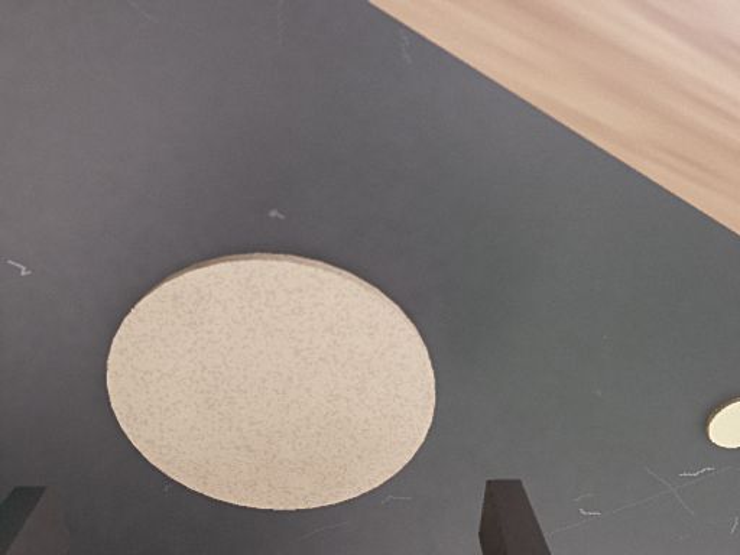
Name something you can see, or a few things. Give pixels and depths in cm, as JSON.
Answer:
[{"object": "coaster", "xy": [270, 382], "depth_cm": 16.3}]

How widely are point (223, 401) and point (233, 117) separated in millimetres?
87

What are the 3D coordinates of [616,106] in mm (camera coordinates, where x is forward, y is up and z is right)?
(128, 41, 59)

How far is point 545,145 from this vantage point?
13.2 cm

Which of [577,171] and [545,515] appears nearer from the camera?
[577,171]

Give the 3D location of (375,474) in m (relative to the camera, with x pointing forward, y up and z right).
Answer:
(0.184, -0.068, 0.002)

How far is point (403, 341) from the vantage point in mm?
156

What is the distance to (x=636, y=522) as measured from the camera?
0.669 feet

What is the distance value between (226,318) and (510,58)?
0.100 meters

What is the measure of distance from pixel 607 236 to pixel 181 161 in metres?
0.113

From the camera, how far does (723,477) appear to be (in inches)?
7.56

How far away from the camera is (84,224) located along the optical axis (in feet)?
0.463

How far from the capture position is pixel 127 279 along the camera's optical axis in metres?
0.149

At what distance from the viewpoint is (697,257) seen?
0.148 m

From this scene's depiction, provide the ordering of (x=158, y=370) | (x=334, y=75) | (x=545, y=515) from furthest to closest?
1. (x=545, y=515)
2. (x=158, y=370)
3. (x=334, y=75)

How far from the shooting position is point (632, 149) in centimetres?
13.3

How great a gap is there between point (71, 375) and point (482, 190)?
0.445ft

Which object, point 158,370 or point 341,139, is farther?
point 158,370
